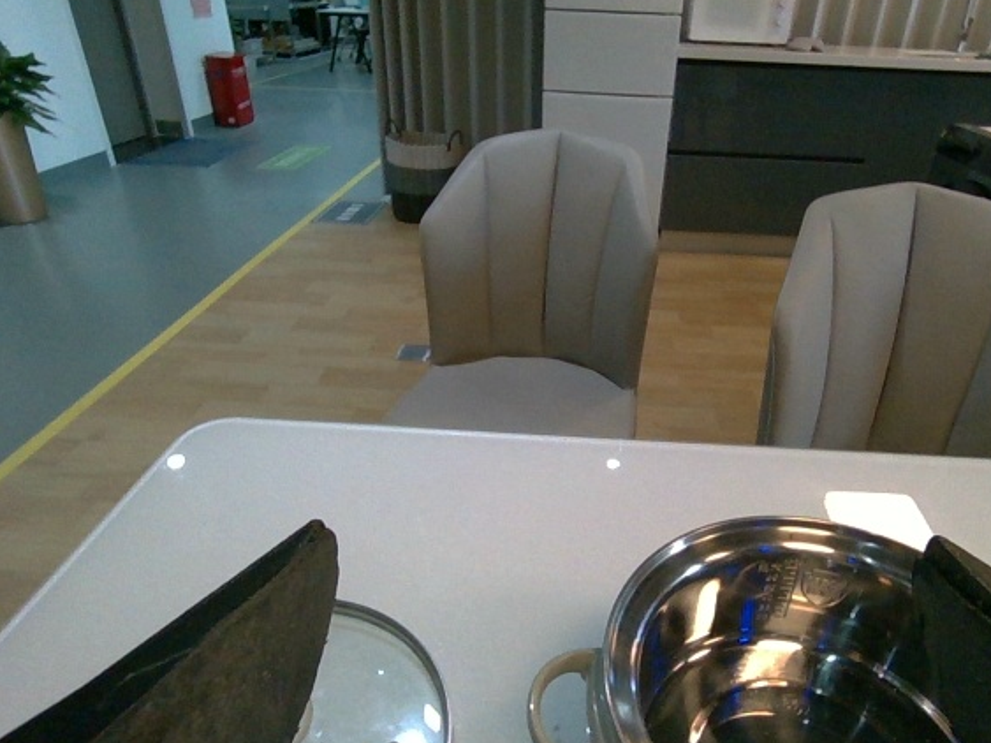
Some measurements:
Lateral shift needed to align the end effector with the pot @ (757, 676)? Should be 4.6 inches to the right.
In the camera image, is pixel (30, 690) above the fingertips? No.
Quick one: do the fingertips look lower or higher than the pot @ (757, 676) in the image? The fingertips are higher in the image.
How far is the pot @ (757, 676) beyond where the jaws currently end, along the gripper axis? That'd be 8.5 inches.
